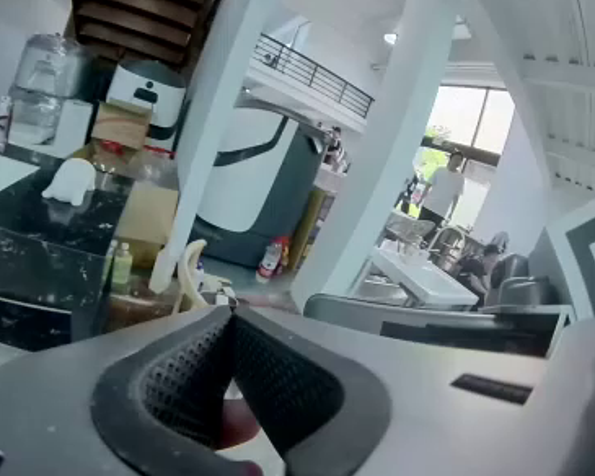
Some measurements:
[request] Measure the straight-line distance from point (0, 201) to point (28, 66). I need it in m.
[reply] About 1.56 metres, straight-line.
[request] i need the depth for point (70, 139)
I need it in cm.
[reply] Estimated at 91 centimetres.
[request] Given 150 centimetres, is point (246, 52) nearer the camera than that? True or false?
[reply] true
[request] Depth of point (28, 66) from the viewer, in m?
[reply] Roughly 0.72 metres.
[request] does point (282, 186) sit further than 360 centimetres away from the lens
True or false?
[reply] false
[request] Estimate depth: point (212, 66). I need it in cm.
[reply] The depth is 115 centimetres.
